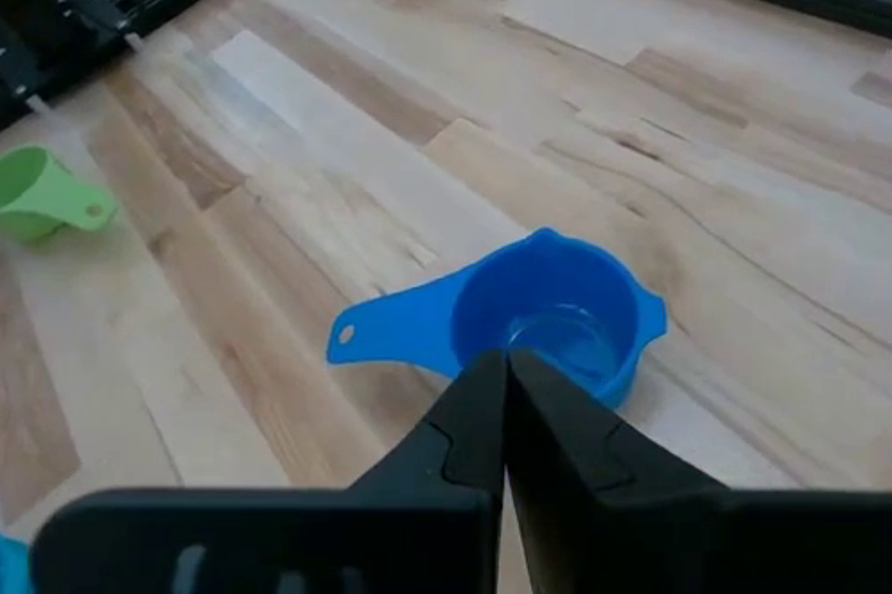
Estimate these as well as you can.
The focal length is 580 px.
Along the image's horizontal, which way should someone push the medium blue cup located at (548, 298) to move it toward the green cup located at (26, 198), left or right?
left
When handing tools across in bottom-to-top image order, which of the medium blue cup located at (548, 298) or the green cup located at (26, 198) passes over last?
the green cup
Which is nearer the right edge of the frame, the medium blue cup located at (548, 298) or the green cup located at (26, 198)?
the medium blue cup
